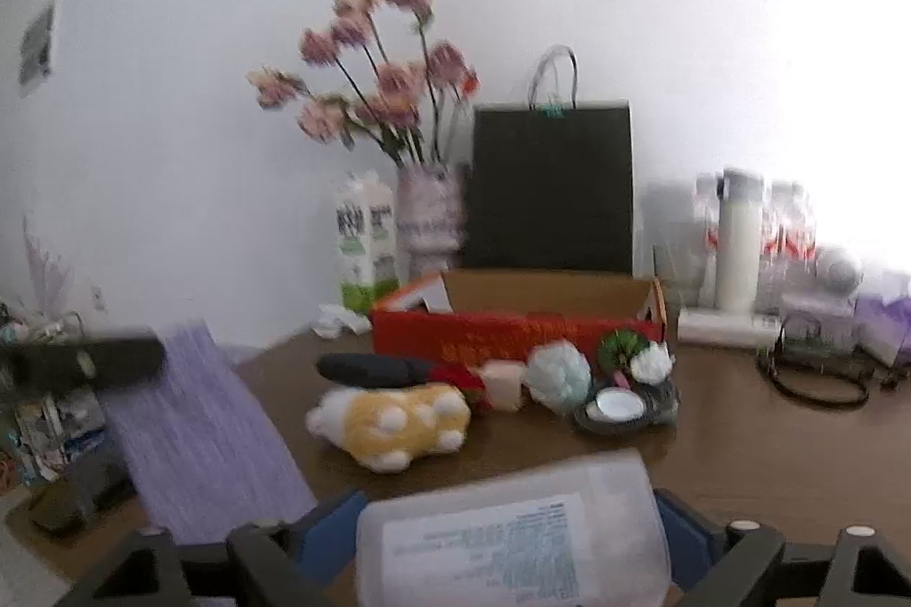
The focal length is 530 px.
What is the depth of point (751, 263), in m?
0.681
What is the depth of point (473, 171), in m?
0.784
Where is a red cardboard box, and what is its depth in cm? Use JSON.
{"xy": [470, 317], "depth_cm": 56.6}
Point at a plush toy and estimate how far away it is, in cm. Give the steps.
Pixel: (383, 430)
Endpoints: (387, 390), (390, 472)
Size in the image = sqrt((390 - 387)**2 + (472 - 390)**2) = 82 px
Real size ~ 6.2 cm
Distance = focal length * real size / size in the image = 530 * 6.2 / 82 = 40.1 cm
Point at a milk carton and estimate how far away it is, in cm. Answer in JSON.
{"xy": [367, 242], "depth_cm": 80.2}
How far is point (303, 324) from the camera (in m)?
1.122
